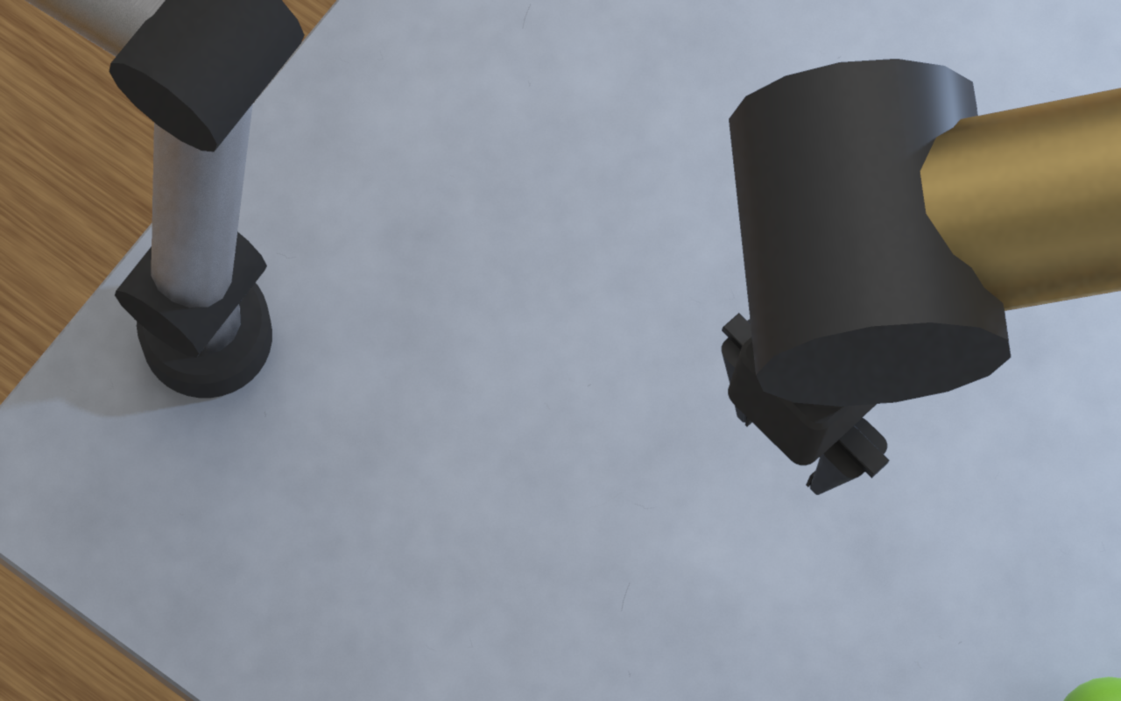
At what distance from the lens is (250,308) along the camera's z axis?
5.686 feet

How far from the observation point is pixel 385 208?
1792mm

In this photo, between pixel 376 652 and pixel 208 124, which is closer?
pixel 208 124

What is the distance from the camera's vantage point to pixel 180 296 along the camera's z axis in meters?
1.620

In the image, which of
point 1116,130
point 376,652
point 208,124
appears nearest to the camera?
point 1116,130

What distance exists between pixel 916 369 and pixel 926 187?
0.264 ft

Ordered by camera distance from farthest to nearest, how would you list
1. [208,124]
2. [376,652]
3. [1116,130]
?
[376,652], [208,124], [1116,130]

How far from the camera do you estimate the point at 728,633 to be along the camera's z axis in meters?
1.711

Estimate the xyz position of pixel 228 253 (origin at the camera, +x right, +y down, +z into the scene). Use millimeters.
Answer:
(-175, -51, 1565)

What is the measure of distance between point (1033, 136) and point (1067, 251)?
47mm

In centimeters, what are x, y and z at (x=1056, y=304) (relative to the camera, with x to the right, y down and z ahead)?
(29.8, -2.8, 178.0)

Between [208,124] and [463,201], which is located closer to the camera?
[208,124]

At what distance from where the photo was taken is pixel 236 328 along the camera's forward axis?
5.648 ft

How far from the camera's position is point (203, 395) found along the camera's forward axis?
1743 millimetres

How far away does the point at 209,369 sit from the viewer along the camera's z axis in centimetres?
172.1

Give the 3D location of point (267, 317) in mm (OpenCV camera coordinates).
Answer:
(-171, -19, 1735)

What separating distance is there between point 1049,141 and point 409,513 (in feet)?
2.157

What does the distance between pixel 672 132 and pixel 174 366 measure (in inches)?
13.27

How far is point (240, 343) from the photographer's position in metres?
1.726

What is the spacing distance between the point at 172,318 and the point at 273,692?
8.93 inches

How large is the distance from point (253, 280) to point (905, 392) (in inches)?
21.09

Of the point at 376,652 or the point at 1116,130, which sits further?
the point at 376,652

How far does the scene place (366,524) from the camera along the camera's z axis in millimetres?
1729
